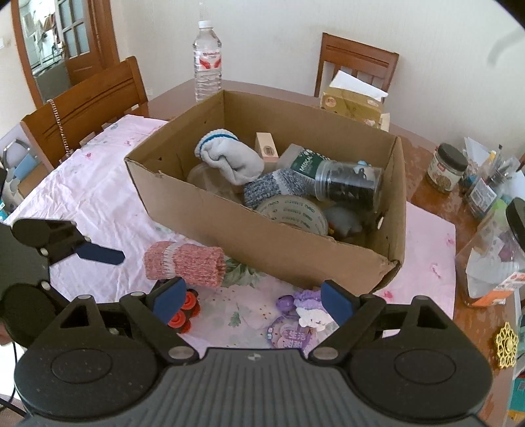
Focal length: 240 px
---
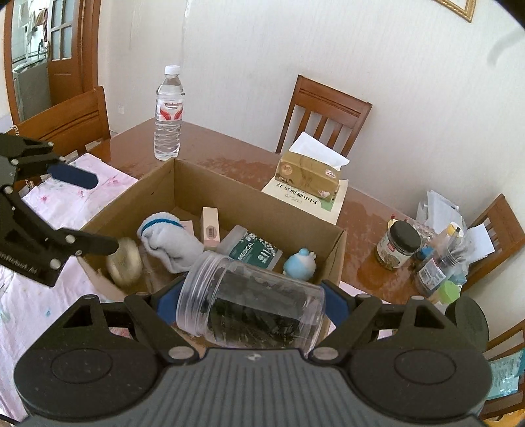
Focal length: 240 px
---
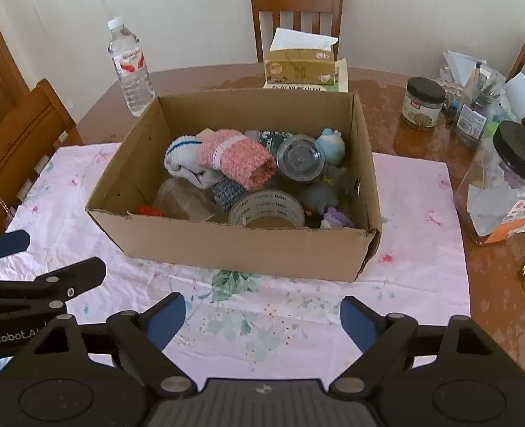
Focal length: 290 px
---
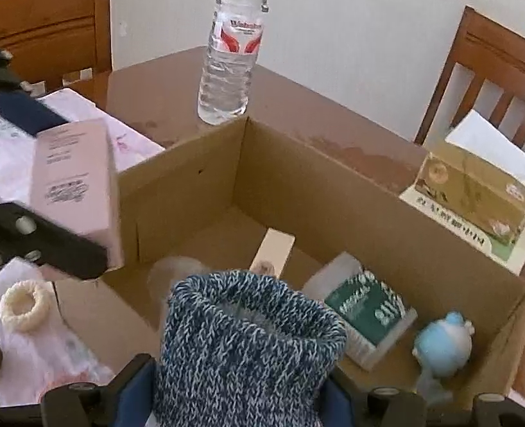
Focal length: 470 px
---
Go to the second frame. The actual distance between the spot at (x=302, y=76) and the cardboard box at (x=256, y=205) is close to 40.4 inches.
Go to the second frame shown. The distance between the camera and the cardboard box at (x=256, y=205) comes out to 14.2 inches.
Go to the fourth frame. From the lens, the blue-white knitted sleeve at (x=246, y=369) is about 4.4 inches away.
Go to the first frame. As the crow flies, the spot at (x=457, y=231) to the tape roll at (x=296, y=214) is 12.3 inches.
